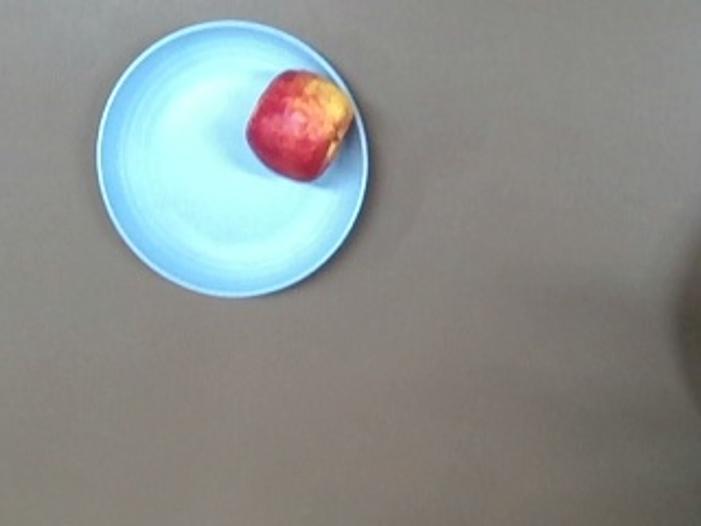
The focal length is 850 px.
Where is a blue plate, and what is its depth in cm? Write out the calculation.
Pixel: (228, 229)
Edge pixels: (232, 23), (232, 296)
Size in the image = 296 - 23 = 273 px
True size ~ 20.0 cm
Depth = focal length * true size / size in the image = 850 * 20.0 / 273 = 62.3 cm
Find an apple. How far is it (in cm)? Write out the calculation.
Pixel: (303, 119)
Edge pixels: (276, 169), (322, 77)
Size in the image = sqrt((322 - 276)**2 + (169 - 77)**2) = 103 px
True size ~ 6.9 cm
Depth = focal length * true size / size in the image = 850 * 6.9 / 103 = 56.9 cm
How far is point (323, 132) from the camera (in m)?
0.563
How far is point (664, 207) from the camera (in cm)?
63.3
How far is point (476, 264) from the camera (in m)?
0.649
